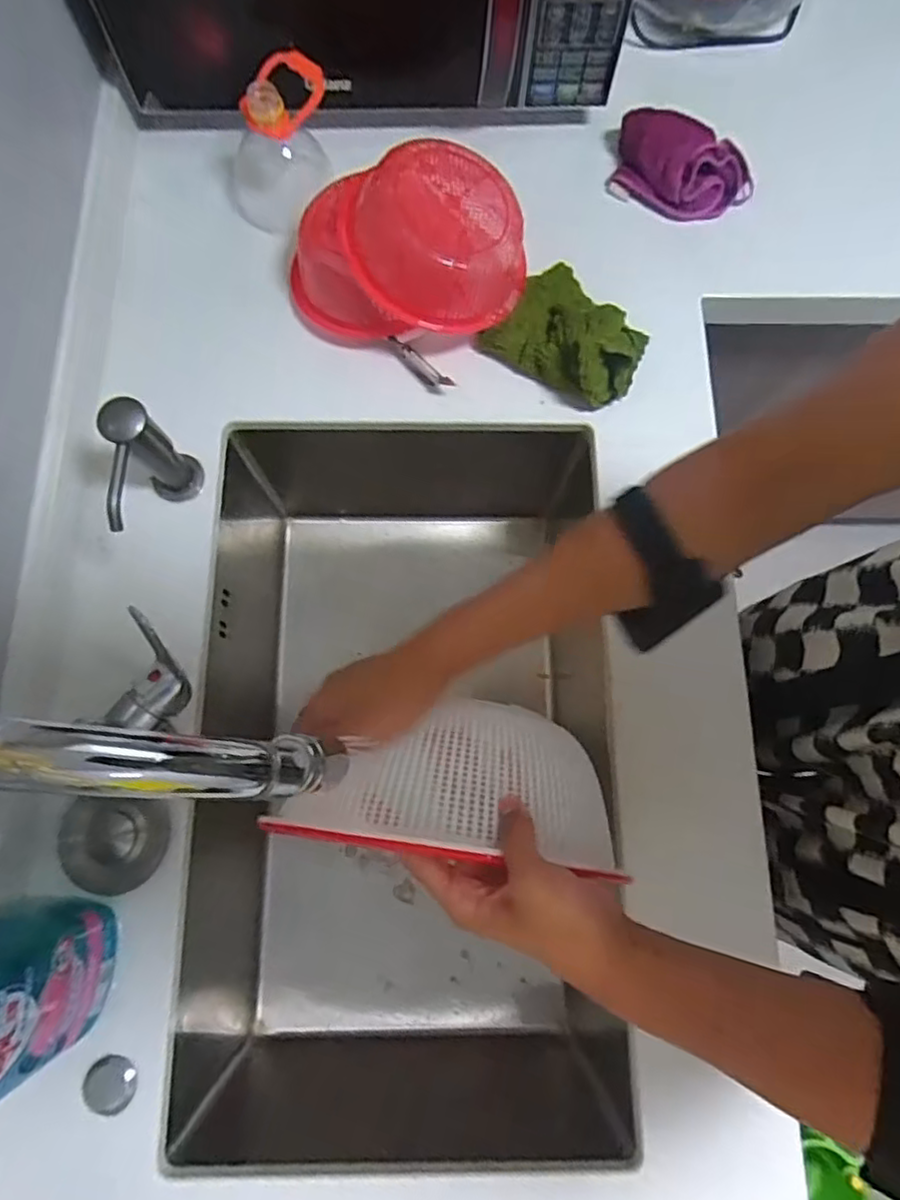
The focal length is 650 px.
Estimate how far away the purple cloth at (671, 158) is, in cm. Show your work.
Edges: (606, 183), (753, 183)
True size ≈ 15.2 cm
Size in the image = 753 - 606 = 147 px
Distance from the camera = focal length × true size / size in the image = 650 × 15.2 / 147 = 67.2 cm
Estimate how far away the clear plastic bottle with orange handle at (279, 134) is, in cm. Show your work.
Edges: (294, 49), (269, 233)
True size ≈ 18.0 cm
Size in the image = √((294 - 269)² + (233 - 49)²) = 186 px
Distance from the camera = focal length × true size / size in the image = 650 × 18.0 / 186 = 62.9 cm
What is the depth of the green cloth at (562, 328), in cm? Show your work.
Edges: (517, 303), (627, 393)
True size ≈ 13.3 cm
Size in the image = √((627 - 517)² + (393 - 303)²) = 142 px
Distance from the camera = focal length × true size / size in the image = 650 × 13.3 / 142 = 60.9 cm
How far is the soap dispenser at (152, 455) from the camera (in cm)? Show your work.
Edges: (121, 396), (121, 532)
True size ≈ 11.3 cm
Size in the image = 532 - 396 = 136 px
Distance from the camera = focal length × true size / size in the image = 650 × 11.3 / 136 = 54.0 cm
